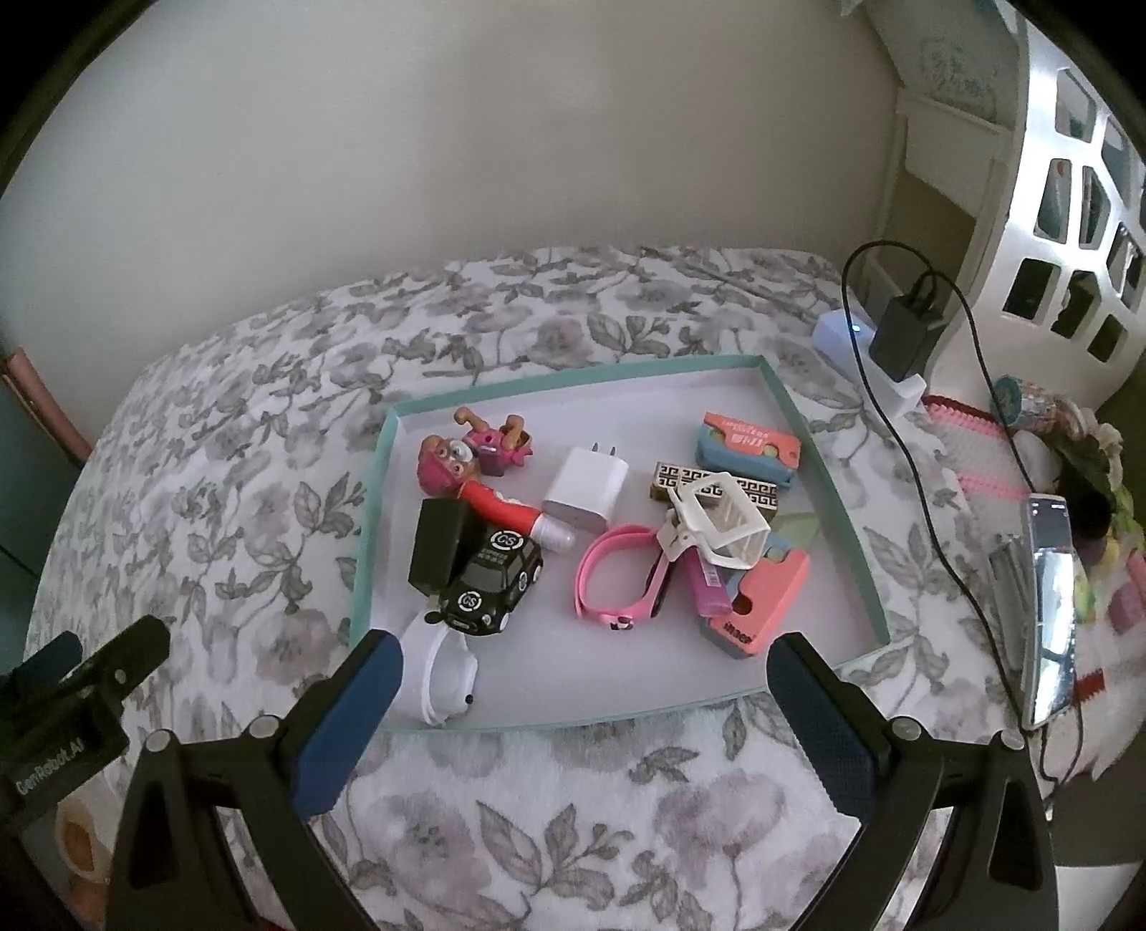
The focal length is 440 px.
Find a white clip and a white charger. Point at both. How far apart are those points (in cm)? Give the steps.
White clip: pixel (717, 523), depth: about 23.1 cm
White charger: pixel (586, 489), depth: about 25.5 cm
Difference in the image plane: about 7.3 cm
Depth difference = 25.5 - 23.1 = 2.4 cm
Distance = sqrt(difference in the image plane^2 + depth difference^2) = sqrt(7.3^2 + 2.4^2) = 7.7 cm
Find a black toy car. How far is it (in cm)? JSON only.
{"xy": [491, 584], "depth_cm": 21.3}
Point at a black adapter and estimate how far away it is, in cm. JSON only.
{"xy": [437, 548], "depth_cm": 22.9}
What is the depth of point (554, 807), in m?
0.188
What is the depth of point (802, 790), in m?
0.177
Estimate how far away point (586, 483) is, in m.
0.257
